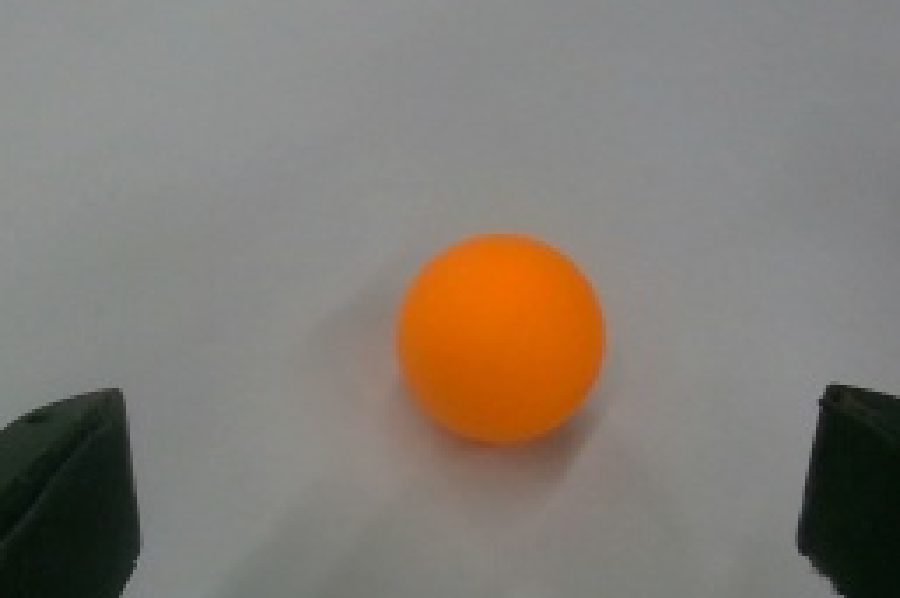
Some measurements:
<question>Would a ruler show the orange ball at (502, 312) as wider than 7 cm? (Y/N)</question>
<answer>N</answer>
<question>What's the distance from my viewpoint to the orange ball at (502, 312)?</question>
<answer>13.2 cm</answer>
